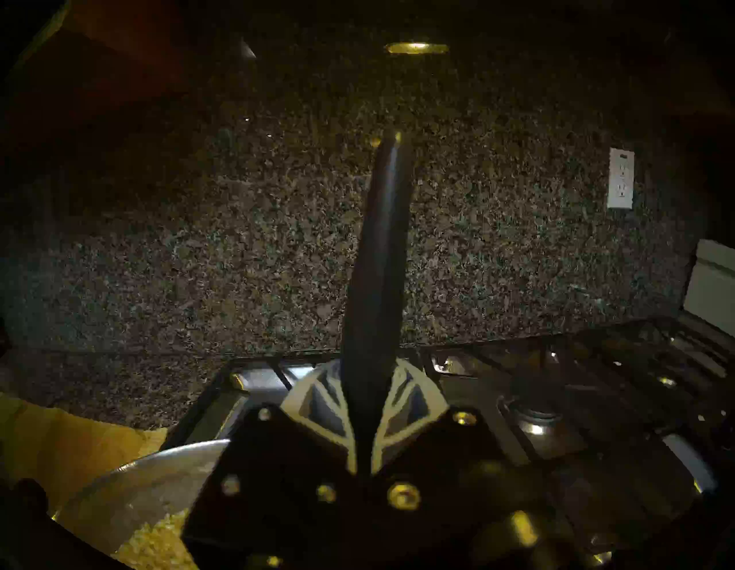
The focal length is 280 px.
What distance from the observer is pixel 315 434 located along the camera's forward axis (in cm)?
7.4

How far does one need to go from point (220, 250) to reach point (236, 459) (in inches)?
17.92

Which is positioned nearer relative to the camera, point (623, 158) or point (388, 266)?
point (388, 266)

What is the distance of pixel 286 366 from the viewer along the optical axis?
421mm

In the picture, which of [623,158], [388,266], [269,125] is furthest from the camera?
[623,158]

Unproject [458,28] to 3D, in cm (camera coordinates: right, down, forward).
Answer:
(14.9, -39.5, 36.7)

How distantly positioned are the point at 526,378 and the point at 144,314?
25.79 inches

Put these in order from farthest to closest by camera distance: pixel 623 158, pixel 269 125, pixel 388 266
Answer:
pixel 623 158 → pixel 269 125 → pixel 388 266

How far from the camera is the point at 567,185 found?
1.461ft

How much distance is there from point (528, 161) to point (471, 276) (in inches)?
8.48

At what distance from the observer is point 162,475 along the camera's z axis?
0.142 meters

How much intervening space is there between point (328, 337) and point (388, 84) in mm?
427

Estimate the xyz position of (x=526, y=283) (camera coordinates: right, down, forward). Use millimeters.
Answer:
(302, 1, 496)

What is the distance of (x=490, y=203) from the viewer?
45.1 centimetres

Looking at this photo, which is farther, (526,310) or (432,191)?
(526,310)

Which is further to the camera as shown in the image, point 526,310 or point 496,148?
point 526,310

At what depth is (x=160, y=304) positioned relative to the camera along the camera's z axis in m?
0.479

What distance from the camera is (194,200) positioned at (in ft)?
1.409

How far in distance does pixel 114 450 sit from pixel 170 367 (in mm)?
212

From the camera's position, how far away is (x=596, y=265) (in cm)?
49.2

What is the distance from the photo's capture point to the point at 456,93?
15.69 inches

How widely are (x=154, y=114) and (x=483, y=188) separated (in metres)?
0.549

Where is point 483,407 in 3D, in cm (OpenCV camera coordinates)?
(14.6, 15.1, 32.2)
